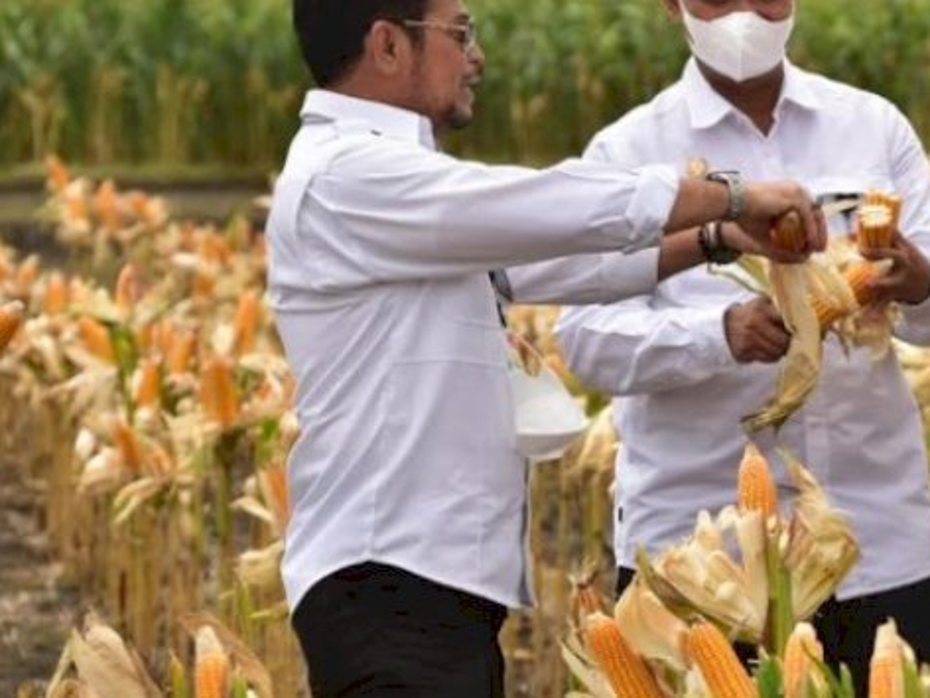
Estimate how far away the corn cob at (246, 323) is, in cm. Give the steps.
Edges: (255, 291), (235, 357)
Actual span ≈ 17.6 cm
Span in the image = √((255 - 235)² + (357 - 291)²) = 69 px
Focal length ≈ 3430 px
Depth = focal length · actual span / span in the image = 3430 · 17.6 / 69 = 874.9 cm
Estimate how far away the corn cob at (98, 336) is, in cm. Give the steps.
Edges: (82, 316), (113, 362)
Actual span ≈ 14.4 cm
Span in the image = √((113 - 82)² + (362 - 316)²) = 55 px
Depth = focal length · actual span / span in the image = 3430 · 14.4 / 55 = 898.0 cm
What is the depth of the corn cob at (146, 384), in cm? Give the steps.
Edges: (149, 358), (146, 406)
Actual span ≈ 11.5 cm
Span in the image = √((149 - 146)² + (406 - 358)²) = 48 px
Depth = focal length · actual span / span in the image = 3430 · 11.5 / 48 = 821.8 cm
